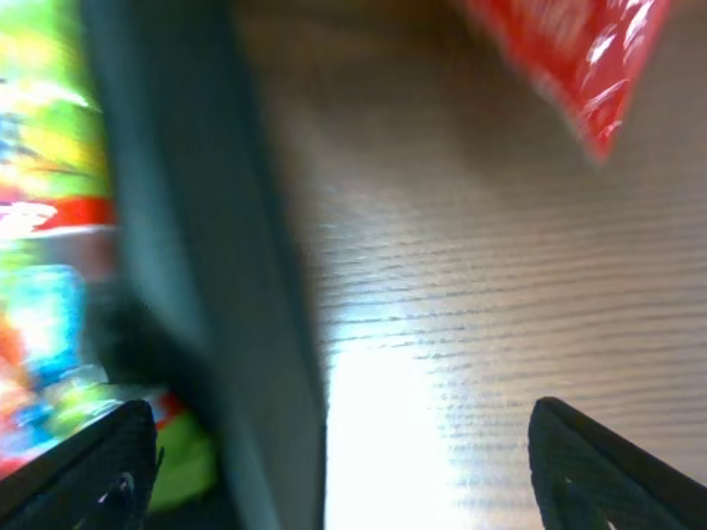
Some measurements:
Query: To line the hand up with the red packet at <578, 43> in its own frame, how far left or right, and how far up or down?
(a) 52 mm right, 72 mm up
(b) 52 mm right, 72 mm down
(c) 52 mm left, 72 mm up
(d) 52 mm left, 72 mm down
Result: (a)
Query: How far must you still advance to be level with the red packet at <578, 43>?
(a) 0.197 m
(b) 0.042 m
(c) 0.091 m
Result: (b)
